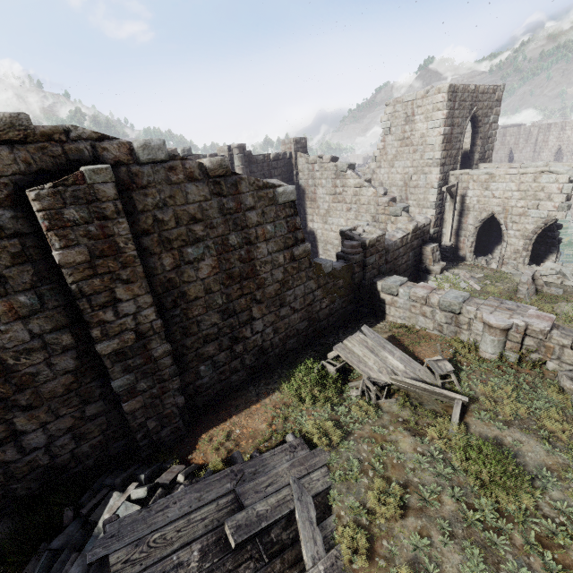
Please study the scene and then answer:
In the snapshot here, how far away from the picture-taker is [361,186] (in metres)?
16.4

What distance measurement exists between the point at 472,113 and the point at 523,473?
1931cm

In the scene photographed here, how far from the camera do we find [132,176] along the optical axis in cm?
588

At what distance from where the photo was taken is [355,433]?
23.3 ft

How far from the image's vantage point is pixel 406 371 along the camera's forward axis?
27.7 ft

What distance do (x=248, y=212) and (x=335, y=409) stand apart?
5936 mm

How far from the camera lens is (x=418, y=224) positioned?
1441cm

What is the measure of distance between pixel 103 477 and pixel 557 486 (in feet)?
31.2

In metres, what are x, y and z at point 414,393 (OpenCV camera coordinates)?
(3.58, 3.01, 8.05)

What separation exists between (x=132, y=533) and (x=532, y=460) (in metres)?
7.52

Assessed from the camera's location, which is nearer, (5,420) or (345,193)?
(5,420)

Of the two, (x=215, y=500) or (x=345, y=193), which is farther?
(x=345, y=193)

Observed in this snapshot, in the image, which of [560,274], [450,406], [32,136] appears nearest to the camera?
[32,136]

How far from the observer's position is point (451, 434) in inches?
256

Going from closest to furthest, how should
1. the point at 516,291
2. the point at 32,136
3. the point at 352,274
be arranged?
the point at 32,136 → the point at 352,274 → the point at 516,291

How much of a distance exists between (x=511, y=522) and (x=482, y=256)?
17.5 metres

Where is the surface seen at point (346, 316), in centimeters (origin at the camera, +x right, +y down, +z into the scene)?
(254, 128, 1221)

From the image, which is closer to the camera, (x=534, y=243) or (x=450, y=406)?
(x=450, y=406)

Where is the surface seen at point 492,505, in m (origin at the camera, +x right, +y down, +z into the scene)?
(3.76, 3.99, 5.22)

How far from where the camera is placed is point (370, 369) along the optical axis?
858cm

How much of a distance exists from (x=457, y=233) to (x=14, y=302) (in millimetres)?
21146

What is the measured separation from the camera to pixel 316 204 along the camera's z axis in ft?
64.2

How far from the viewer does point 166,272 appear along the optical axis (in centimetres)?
683
